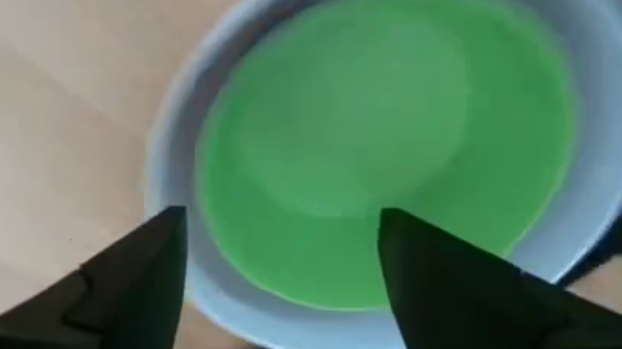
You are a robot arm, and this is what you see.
[request] to point at the green bowl located at (394,104) how must the gripper move in left right and up down
[reply] 0.048 m to the right, 0.004 m up
[request] Moving forward 0.04 m along where it's aimed, does the hand stay short of the green bowl located at (394,104)? Reply YES or NO.
[reply] YES
